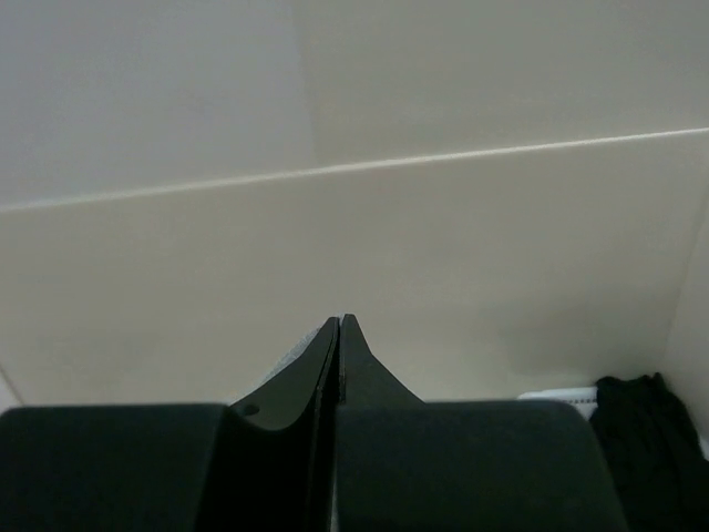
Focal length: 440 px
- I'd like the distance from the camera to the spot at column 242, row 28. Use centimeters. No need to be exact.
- Looks like 50 centimeters.
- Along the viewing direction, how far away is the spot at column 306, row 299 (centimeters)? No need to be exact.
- The depth is 70 centimeters.
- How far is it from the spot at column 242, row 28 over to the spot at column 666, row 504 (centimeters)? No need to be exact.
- About 83 centimeters, straight-line.
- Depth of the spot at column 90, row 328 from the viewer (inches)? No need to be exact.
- The camera is 30 inches from the spot at column 90, row 328.
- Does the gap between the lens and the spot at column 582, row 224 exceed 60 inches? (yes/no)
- no
